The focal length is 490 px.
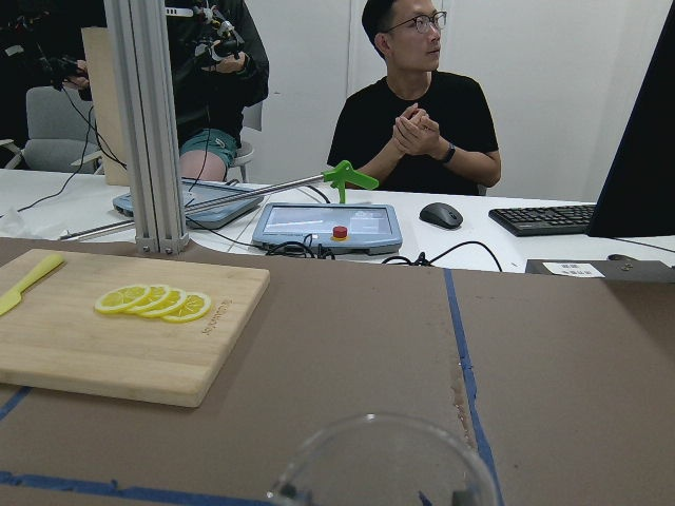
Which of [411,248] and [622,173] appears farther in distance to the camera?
[411,248]

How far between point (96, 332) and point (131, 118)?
10.90 inches

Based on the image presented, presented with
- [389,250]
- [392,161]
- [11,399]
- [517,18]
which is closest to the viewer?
[11,399]

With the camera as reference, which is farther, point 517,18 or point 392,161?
point 517,18

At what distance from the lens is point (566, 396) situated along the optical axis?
1.467ft

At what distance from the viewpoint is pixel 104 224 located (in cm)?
107.4

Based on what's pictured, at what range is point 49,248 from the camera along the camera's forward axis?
0.698m

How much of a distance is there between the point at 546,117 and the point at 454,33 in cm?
62.2

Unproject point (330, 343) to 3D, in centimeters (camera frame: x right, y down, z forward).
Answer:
(-0.9, 9.7, 51.3)

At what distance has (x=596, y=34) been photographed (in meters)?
2.259

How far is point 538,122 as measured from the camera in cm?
243.0

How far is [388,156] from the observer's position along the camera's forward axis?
4.516ft

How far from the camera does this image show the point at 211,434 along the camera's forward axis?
0.392m

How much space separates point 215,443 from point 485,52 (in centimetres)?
236.3

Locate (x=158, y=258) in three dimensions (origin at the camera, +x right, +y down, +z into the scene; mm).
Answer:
(-244, 10, 662)

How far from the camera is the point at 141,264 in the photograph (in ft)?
2.057

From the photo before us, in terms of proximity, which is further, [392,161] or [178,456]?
[392,161]

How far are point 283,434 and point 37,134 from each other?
2531 mm

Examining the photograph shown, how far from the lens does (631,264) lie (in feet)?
2.643

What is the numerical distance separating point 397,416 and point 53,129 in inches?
98.31

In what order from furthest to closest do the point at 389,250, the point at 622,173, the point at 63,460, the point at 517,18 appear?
the point at 517,18 > the point at 389,250 > the point at 622,173 > the point at 63,460

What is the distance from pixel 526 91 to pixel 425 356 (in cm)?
223.8

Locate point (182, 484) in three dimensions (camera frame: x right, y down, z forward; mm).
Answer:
(-112, 167, 349)
